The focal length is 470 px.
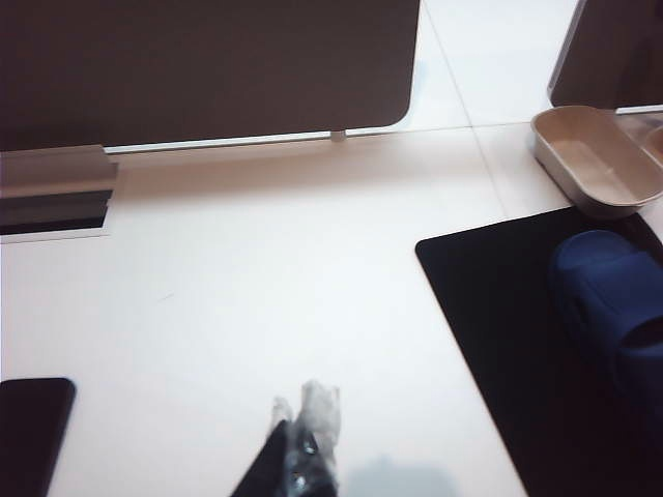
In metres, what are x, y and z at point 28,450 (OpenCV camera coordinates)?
(-0.286, 0.189, 0.435)

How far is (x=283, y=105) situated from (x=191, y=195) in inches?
6.92

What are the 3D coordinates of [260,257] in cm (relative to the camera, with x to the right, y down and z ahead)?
(-9.5, 1.3, 57.9)

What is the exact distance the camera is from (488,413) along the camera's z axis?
45.6cm

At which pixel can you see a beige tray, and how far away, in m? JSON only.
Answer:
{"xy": [595, 154], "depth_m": 0.664}

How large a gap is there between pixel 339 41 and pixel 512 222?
30.8cm

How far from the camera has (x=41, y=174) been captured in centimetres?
65.3

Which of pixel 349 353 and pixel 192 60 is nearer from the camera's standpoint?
pixel 349 353

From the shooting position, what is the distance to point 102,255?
588 mm

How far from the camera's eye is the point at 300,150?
69.6 cm

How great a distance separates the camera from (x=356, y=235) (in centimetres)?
59.5

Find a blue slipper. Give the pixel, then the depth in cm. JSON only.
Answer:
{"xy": [611, 300], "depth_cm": 46.0}

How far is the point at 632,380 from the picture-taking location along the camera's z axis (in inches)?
16.74

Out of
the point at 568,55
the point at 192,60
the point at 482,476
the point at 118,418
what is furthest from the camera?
the point at 568,55

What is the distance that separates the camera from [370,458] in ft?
1.426

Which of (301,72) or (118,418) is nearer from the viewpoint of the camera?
(118,418)

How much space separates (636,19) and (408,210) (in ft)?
1.193

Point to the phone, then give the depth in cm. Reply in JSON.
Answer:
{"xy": [32, 429], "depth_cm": 44.8}

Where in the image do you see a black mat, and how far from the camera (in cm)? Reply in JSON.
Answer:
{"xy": [497, 311], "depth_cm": 52.1}

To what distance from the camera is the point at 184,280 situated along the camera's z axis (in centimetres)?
56.1

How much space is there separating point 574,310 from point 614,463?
0.475 feet
